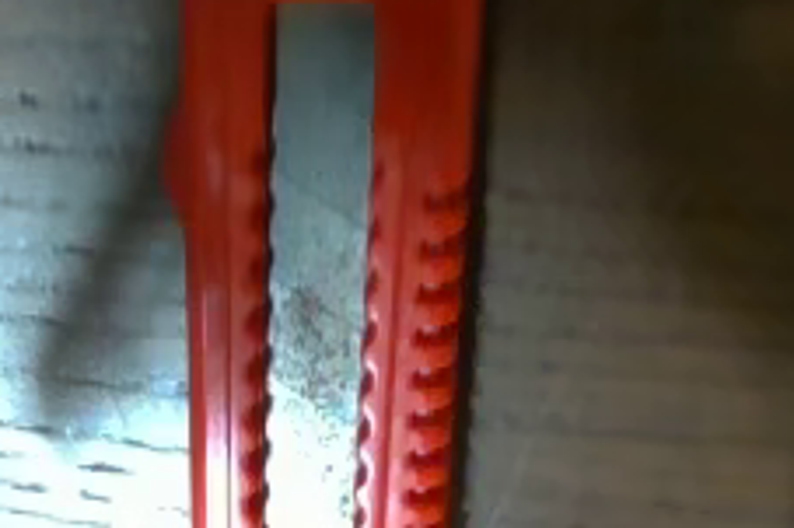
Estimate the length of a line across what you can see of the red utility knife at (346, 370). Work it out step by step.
True span ~ 2.4 cm
Edges: (190, 361), (459, 378)
Span in the image = sqrt((459 - 190)**2 + (378 - 361)**2) = 270 px
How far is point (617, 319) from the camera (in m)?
0.105
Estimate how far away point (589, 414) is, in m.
0.110
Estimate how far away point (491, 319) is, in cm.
10.7
